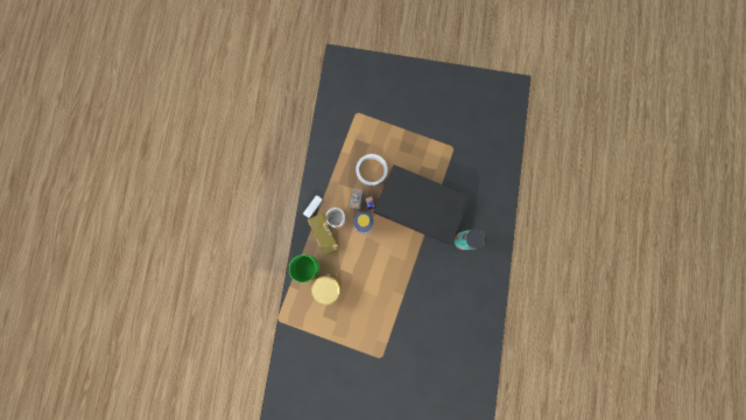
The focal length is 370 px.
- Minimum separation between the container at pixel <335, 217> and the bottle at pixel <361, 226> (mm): 28 mm
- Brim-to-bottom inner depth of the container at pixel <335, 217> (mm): 53 mm
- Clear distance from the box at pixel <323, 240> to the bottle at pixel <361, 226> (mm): 66 mm
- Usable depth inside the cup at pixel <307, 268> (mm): 84 mm
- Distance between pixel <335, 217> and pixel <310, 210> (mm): 74 mm
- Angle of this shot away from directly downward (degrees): 7°
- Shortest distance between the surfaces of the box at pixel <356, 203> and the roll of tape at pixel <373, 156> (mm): 27 mm
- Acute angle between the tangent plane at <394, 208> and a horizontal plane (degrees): 0°
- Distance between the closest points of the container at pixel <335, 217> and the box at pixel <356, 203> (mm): 23 mm
